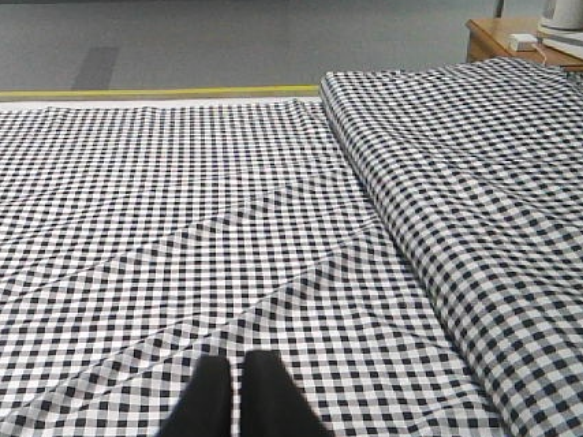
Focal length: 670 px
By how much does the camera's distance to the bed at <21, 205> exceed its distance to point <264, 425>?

0.953 m

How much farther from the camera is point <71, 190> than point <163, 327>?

0.297 m

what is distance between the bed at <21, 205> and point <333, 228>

0.497 m

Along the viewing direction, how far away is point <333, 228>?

0.990 m

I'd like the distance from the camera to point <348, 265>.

0.906 m

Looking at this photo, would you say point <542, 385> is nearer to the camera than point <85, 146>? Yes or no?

yes

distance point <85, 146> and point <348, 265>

0.607 m

